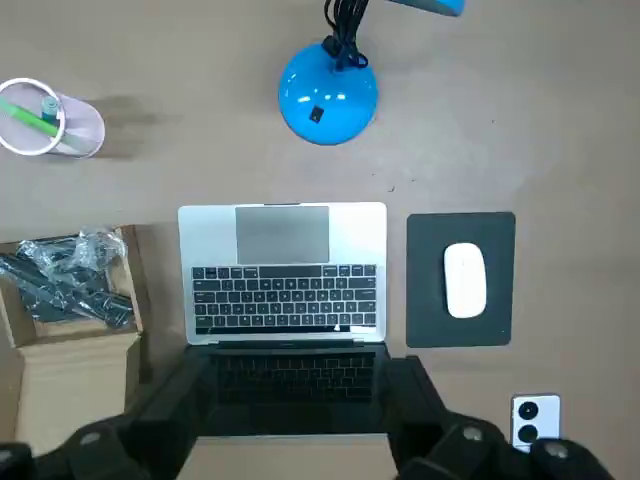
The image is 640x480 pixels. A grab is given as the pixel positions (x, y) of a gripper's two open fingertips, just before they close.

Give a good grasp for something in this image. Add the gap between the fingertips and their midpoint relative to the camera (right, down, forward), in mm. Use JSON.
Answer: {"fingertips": [[436, 281], [487, 277]], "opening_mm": 76, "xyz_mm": [209, 53, 580]}

